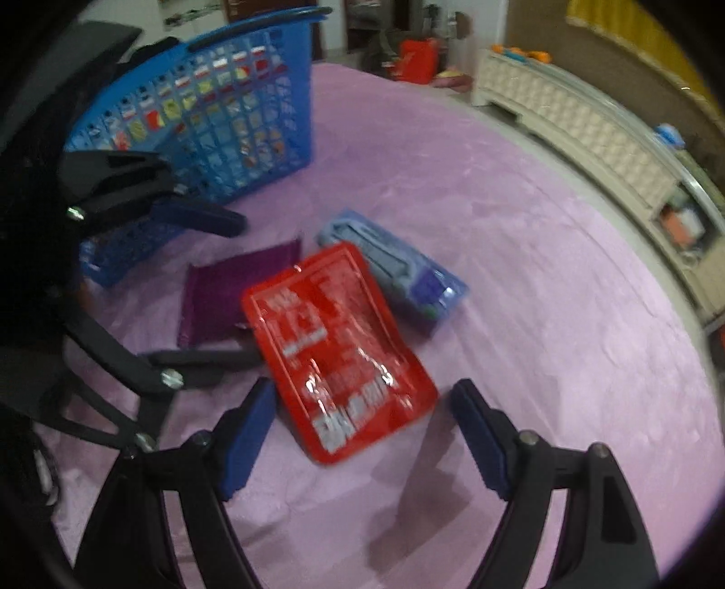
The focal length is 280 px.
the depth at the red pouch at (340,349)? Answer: 12.3cm.
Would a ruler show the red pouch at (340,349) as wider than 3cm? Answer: Yep.
